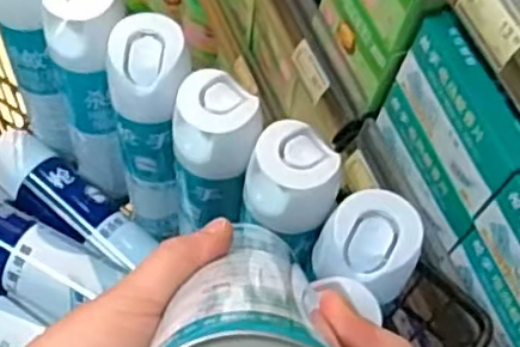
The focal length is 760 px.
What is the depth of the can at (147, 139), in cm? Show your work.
Opposite edges: (156, 12), (156, 240)
Real size: about 19.2 cm
Size in pixels = 240 - 12 = 228 px
Depth = focal length * real size / size in pixels = 760 * 19.2 / 228 = 64.0 cm
